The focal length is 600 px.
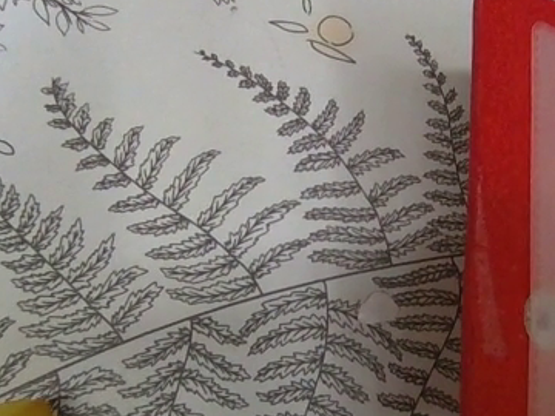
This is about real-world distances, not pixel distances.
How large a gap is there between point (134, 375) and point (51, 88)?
5.6 cm

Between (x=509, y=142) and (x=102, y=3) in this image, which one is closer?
(x=509, y=142)

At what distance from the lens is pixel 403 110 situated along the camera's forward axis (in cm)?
12.1

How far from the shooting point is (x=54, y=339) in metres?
0.105

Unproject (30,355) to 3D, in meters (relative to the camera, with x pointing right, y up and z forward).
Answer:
(-0.041, -0.025, 0.105)

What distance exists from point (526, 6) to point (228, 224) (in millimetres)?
64

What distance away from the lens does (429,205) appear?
11.5 cm

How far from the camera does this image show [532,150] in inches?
3.52

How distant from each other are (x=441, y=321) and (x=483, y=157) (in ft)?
0.119

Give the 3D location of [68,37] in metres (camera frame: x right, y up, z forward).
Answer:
(-0.040, 0.033, 0.122)

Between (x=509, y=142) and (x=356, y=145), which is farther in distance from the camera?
(x=356, y=145)

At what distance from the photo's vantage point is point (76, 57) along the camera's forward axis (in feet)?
0.396

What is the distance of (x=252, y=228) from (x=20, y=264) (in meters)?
0.040

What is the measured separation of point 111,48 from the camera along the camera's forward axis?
12.2cm

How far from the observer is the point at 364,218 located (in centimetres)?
11.4

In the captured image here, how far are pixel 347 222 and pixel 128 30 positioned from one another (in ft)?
0.190

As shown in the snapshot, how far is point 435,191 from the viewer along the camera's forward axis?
0.116 meters

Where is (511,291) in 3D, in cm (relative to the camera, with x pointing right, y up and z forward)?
(3.4, -1.2, 8.3)

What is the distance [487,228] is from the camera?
84 millimetres

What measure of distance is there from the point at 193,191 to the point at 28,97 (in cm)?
3.6

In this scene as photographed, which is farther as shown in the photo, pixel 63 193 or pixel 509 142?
pixel 63 193
